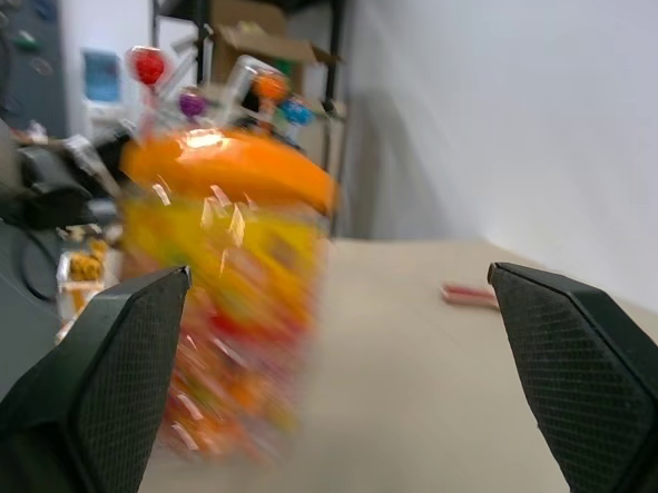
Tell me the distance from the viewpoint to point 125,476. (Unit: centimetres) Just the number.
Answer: 6.7
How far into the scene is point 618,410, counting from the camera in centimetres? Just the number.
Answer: 6.2
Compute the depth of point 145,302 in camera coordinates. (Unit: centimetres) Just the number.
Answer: 7.8
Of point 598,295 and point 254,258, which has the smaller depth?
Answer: point 598,295
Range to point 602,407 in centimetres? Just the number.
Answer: 6.5
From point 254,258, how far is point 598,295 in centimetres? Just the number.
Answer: 13.9
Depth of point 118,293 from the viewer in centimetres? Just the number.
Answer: 7.7
